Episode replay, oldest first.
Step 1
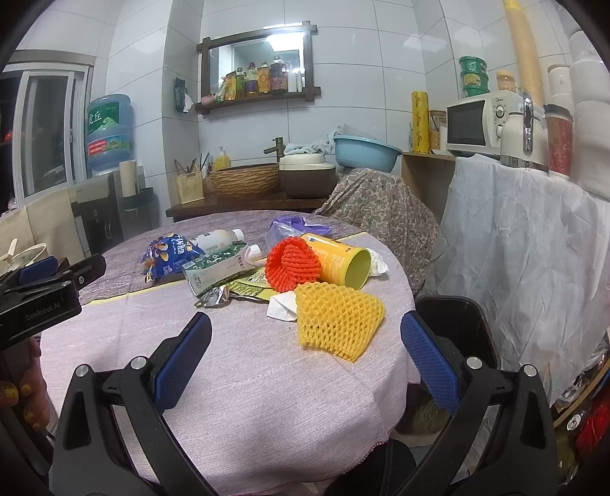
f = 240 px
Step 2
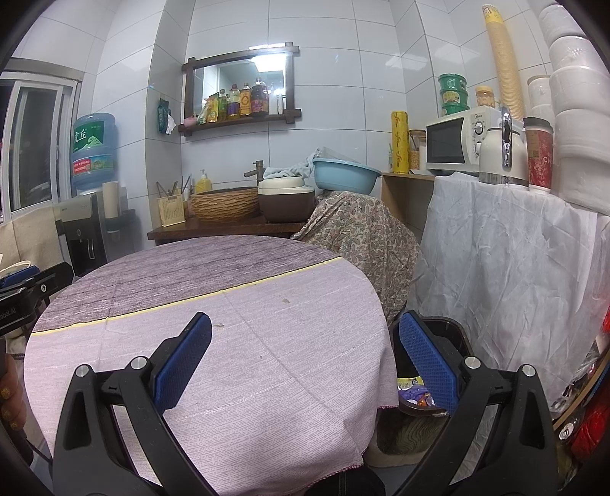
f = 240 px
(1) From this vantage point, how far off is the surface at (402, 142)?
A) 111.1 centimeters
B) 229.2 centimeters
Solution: A
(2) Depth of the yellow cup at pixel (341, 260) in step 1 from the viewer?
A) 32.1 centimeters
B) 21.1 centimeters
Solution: A
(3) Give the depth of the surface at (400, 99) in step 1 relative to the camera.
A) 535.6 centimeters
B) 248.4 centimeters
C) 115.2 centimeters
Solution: C
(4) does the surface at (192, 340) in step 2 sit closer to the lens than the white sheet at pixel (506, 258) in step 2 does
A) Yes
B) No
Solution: A
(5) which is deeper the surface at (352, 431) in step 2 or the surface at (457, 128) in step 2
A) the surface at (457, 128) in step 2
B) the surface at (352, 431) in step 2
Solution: A
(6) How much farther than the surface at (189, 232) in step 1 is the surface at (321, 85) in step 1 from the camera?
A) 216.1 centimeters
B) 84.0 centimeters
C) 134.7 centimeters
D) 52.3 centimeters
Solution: D
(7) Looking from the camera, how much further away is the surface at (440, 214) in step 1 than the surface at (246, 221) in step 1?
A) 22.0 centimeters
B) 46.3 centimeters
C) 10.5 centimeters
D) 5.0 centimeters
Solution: B
